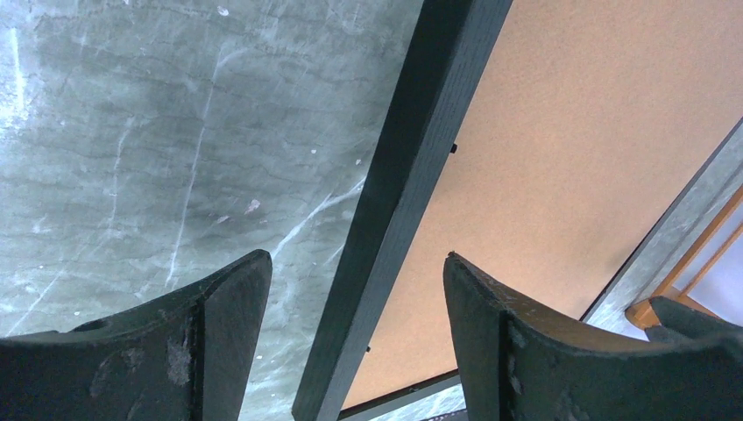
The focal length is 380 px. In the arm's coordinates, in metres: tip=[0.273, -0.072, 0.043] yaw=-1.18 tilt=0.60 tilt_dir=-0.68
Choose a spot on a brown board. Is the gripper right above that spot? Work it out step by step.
Brown board: at (605, 111)
Going straight down, the gripper lands at: (317, 211)
Error right in the image ≈ 0.177 m
Error up in the image ≈ 0.022 m
Image right, in the arm's axes = (cos(yaw), sin(yaw)) = (cos(-1.18), sin(-1.18)) = (0.381, -0.925)
Image up, in the arm's axes = (-sin(yaw), cos(yaw)) = (0.925, 0.381)
Move = error right × image right + error up × image up = 0.177 × (0.381, -0.925) + 0.022 × (0.925, 0.381) = (0.088, -0.155) m
Goal = tip + move = (0.273, -0.072) + (0.088, -0.155) = (0.361, -0.227) m
Distance to move = √(0.088² + (-0.155)²) = 0.178 m
Lined up (within 0.02 m)? 0.178 ≥ 0.02, so no
